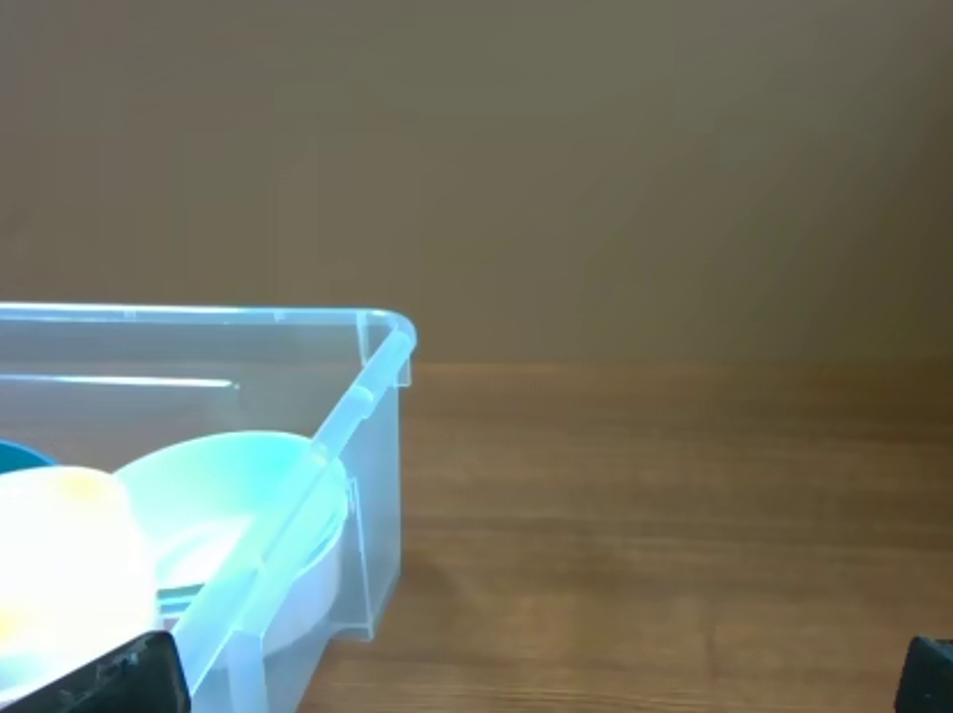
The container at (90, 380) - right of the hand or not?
No

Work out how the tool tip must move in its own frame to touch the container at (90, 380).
Left: 24.9 centimeters, down: 8.2 centimeters, forward: 28.4 centimeters

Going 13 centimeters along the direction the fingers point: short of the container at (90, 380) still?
Yes

